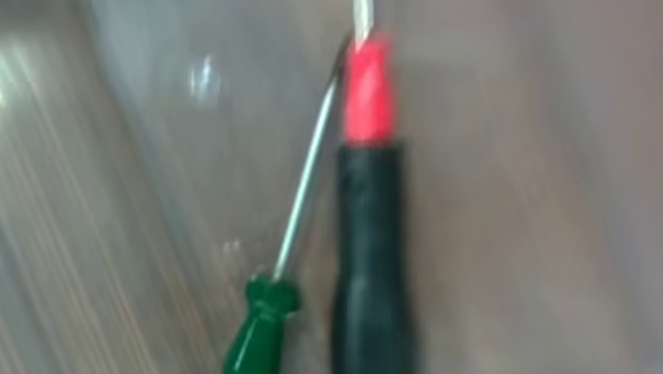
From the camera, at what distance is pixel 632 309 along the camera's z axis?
0.595 ft

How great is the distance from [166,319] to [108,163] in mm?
51

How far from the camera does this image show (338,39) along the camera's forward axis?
0.593 feet

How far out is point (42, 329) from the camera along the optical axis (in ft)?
0.648

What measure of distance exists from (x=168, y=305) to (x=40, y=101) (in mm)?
74

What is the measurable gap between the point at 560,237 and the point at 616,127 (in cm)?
3.0

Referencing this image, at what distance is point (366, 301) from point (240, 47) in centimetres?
7.8

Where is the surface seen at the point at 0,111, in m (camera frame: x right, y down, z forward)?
(-0.103, -0.024, 0.191)

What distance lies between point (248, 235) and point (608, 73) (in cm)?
10.0

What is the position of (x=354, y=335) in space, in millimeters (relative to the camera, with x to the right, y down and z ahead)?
(6, 39, 171)

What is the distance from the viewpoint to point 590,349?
0.183 meters

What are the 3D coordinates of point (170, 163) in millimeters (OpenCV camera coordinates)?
(-48, -7, 188)

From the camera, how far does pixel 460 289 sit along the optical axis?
7.26 inches

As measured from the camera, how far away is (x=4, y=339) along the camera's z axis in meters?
0.199

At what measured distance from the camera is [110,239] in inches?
7.56

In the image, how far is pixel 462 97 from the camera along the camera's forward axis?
179mm

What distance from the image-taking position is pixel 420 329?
186mm

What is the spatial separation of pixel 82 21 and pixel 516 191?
0.131 meters
